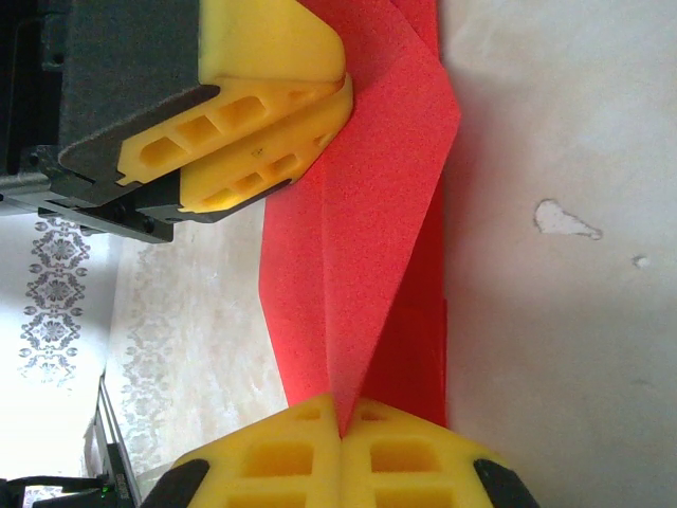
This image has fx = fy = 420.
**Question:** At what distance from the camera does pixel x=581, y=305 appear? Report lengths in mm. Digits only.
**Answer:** 66

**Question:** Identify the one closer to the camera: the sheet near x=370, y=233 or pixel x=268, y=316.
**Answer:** sheet near x=370, y=233

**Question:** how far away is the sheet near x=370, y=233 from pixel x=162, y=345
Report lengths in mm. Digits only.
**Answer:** 256

